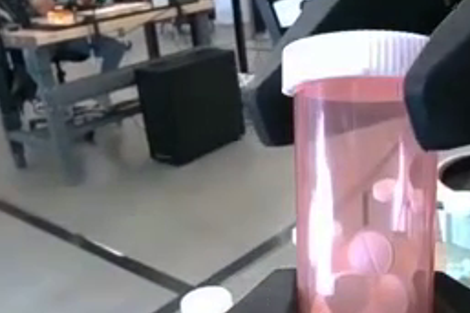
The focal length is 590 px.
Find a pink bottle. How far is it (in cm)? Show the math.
Pixel: (366, 171)
Edge pixels: (297, 246), (434, 241)
Size in pixels = sqrt((434 - 297)^2 + (246 - 241)^2) = 137 px
Physical size: about 2.2 cm
Depth = focal length * physical size / size in pixels = 590 * 2.2 / 137 = 9.5 cm
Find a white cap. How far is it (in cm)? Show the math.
Pixel: (377, 53)
Edge pixels: (284, 68), (424, 44)
Size in pixels = sqrt((424 - 284)^2 + (68 - 44)^2) = 142 px
Physical size: about 2.3 cm
Depth = focal length * physical size / size in pixels = 590 * 2.3 / 142 = 9.6 cm
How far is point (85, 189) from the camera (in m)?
3.26
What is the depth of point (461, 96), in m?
0.09
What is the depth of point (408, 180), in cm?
9.4
